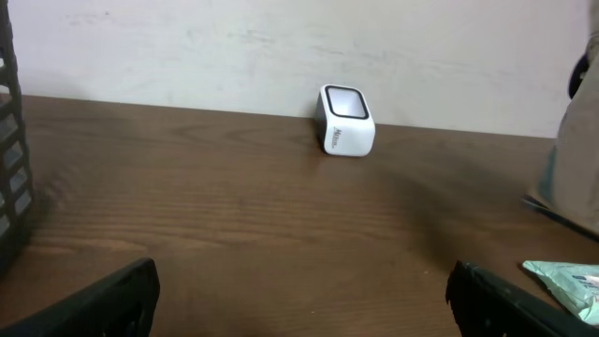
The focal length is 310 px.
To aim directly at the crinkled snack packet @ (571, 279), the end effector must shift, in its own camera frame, down.
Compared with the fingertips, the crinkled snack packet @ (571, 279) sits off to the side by 30.4 cm to the right.
